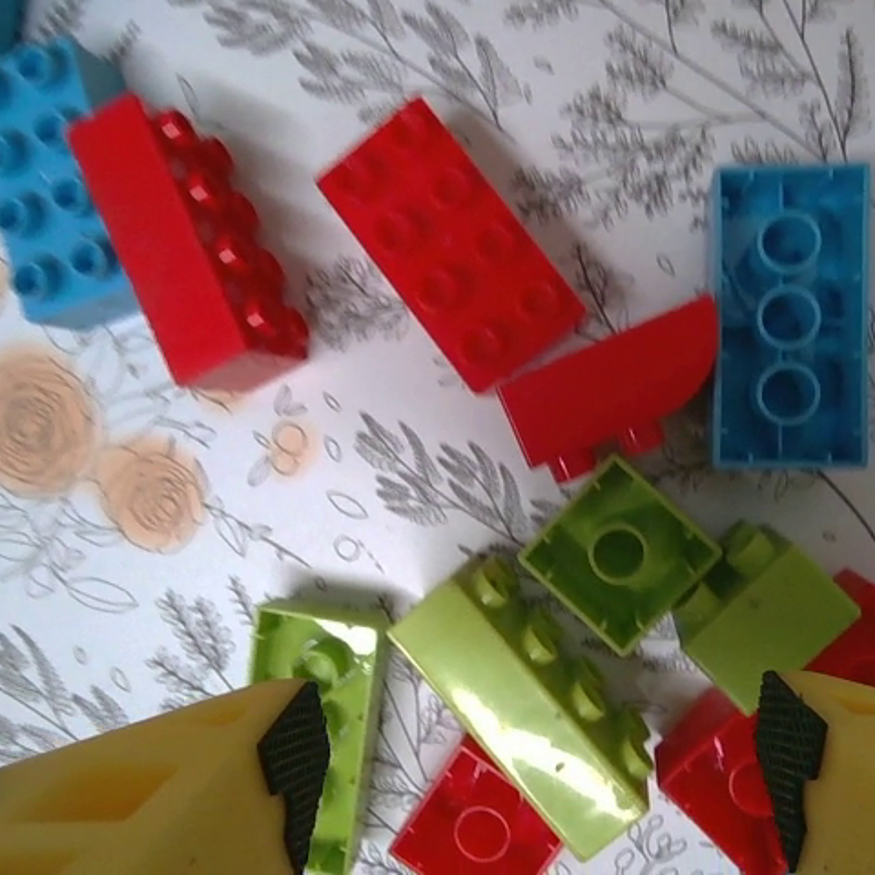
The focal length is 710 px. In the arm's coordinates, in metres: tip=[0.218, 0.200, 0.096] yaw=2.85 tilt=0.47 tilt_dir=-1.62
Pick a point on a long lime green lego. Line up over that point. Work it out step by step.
Long lime green lego: pixel (527, 700)
Spot straight below the gripper: (572, 606)
Gap right in the picture ≈ -0.009 m
Gap up in the picture ≈ -0.018 m
Picture right, in the arm's axes = (cos(yaw), sin(yaw)) = (cos(2.85), sin(2.85)) = (-0.958, 0.287)
Picture up, in the arm's axes = (-sin(yaw), cos(yaw)) = (-0.287, -0.958)
Move = gap right * picture right + gap up * picture up = -0.009 * (-0.958, 0.287) + (-0.018) * (-0.287, -0.958) = (0.014, 0.015) m
Target = tip + move = (0.218, 0.200) + (0.014, 0.015) = (0.232, 0.215) m
Length of the move = sqrt(0.014^2 + 0.015^2) = 0.021 m
Lined up before the move (within 0.02 m)? 0.021 >= 0.02, so no
